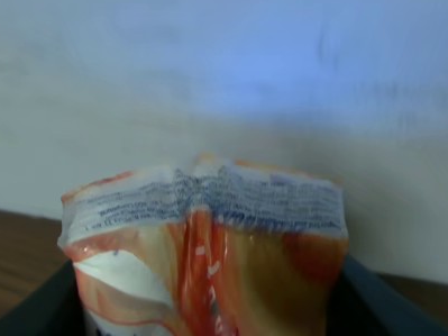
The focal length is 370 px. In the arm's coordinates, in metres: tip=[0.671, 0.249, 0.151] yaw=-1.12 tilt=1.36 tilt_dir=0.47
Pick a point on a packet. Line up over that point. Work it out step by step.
Packet: pixel (203, 245)
Where the gripper would land: (201, 266)
Offset right in the image ≈ 0.003 m
Offset up in the image ≈ -0.015 m (as if seen from straight overhead; perspective puts the point's pixel above the landing spot)
Image right, in the arm's axes = (cos(yaw), sin(yaw)) = (cos(-1.12), sin(-1.12)) = (0.436, -0.900)
Image up, in the arm's axes = (-sin(yaw), cos(yaw)) = (0.900, 0.436)
Move = offset right × image right + offset up × image up = 0.003 × (0.436, -0.900) + (-0.015) × (0.900, 0.436) = (-0.012, -0.009) m
Goal = tip + move = (0.671, 0.249) + (-0.012, -0.009) = (0.659, 0.240) m
Distance to move = √((-0.012)² + (-0.009)²) = 0.015 m
Lined up before the move (within 0.02 m)? 0.015 < 0.02, so yes
